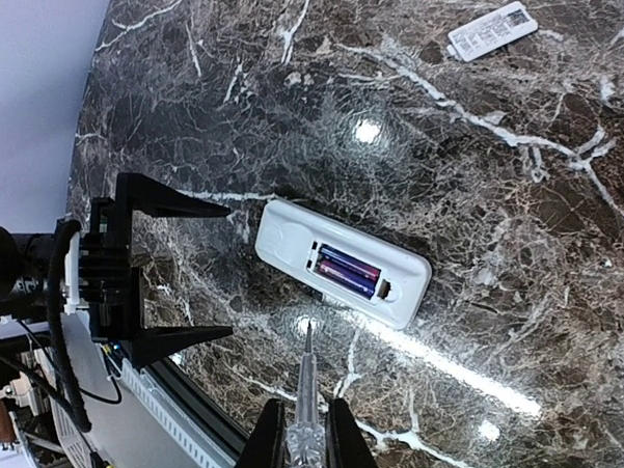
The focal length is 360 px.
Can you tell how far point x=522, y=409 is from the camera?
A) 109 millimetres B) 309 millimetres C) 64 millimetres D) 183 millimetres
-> D
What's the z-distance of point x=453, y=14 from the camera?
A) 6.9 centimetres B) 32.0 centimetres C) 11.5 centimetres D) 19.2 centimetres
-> D
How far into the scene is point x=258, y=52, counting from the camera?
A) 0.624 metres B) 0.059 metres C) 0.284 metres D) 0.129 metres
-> C
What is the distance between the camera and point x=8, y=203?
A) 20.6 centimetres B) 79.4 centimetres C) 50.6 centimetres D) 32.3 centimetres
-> C
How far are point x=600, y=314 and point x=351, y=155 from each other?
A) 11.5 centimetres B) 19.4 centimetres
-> B
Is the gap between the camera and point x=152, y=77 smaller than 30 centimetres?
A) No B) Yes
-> A
